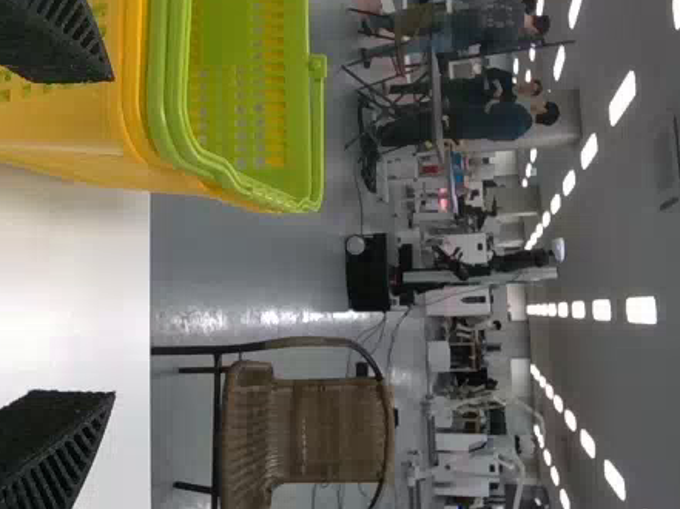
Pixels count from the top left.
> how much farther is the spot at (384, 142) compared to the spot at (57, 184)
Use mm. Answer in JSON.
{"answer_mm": 5323}
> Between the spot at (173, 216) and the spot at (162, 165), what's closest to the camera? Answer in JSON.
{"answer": "spot at (162, 165)"}
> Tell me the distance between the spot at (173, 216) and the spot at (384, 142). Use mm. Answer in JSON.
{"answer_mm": 3961}
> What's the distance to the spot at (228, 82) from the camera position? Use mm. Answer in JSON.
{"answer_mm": 543}
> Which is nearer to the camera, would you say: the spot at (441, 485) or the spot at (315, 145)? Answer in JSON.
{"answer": "spot at (315, 145)"}
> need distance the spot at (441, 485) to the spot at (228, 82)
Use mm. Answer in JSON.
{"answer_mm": 7769}
